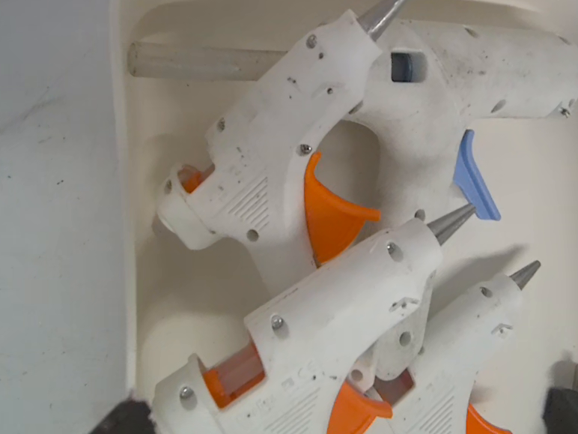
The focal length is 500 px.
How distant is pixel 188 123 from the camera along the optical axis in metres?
0.22

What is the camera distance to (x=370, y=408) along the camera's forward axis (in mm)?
199

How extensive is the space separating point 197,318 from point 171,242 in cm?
3.2

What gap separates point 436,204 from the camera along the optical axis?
221 millimetres

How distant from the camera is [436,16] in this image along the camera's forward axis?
231 mm

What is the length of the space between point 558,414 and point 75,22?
20.1cm

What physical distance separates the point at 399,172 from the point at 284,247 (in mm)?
61

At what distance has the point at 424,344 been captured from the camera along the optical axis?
9.47 inches

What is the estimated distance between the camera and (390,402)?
231mm

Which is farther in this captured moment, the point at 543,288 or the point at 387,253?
the point at 543,288

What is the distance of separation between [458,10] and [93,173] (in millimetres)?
181

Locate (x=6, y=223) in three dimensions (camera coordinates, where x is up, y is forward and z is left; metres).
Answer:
(-0.001, 0.200, 0.103)

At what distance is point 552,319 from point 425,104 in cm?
16.1

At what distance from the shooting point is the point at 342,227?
0.20m

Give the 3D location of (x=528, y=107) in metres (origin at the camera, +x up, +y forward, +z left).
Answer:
(0.050, 0.233, -0.118)

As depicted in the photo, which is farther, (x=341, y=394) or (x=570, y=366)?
(x=570, y=366)

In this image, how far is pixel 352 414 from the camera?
196mm

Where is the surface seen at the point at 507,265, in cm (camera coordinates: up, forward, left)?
(-2.4, 27.6, -12.2)

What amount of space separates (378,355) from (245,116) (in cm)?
10.4

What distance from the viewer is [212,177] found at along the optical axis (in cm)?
18.6

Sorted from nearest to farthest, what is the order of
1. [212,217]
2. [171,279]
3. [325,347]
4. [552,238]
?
1. [325,347]
2. [212,217]
3. [171,279]
4. [552,238]

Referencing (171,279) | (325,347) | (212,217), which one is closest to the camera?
(325,347)

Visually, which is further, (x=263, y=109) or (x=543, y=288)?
(x=543, y=288)
